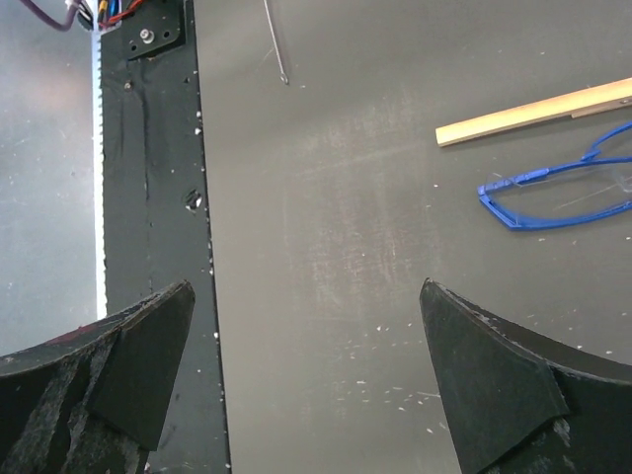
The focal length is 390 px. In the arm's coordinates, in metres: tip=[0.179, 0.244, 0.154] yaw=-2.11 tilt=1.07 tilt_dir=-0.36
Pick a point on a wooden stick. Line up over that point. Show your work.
Wooden stick: at (610, 96)
Going straight down, the gripper lands at: (368, 299)
Offset right in the picture ≈ 0.158 m
Offset up in the picture ≈ 0.125 m
Picture right, in the arm's axes = (cos(yaw), sin(yaw)) = (cos(-2.11), sin(-2.11)) = (-0.513, -0.858)
Picture up, in the arm's axes = (-sin(yaw), cos(yaw)) = (0.858, -0.513)
Move = offset right × picture right + offset up × picture up = 0.158 × (-0.513, -0.858) + 0.125 × (0.858, -0.513) = (0.026, -0.200) m
Target = tip + move = (0.179, 0.244) + (0.026, -0.200) = (0.205, 0.044) m
Distance to move = √(0.026² + (-0.200)²) = 0.202 m
Lined up already (within 0.02 m)? 0.202 ≥ 0.02, so no
